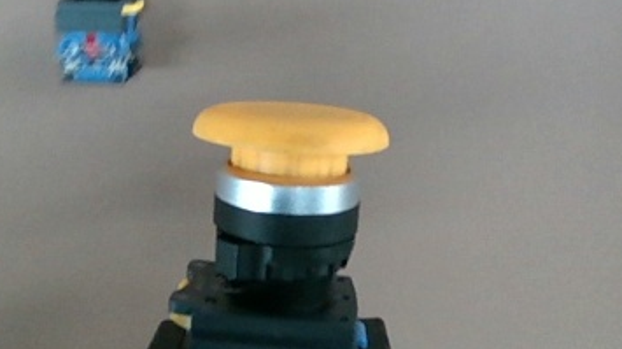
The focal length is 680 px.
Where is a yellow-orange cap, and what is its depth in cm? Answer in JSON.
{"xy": [279, 139], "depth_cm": 13.2}
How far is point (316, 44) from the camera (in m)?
0.353
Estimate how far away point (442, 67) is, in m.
0.356
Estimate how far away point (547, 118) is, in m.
0.363
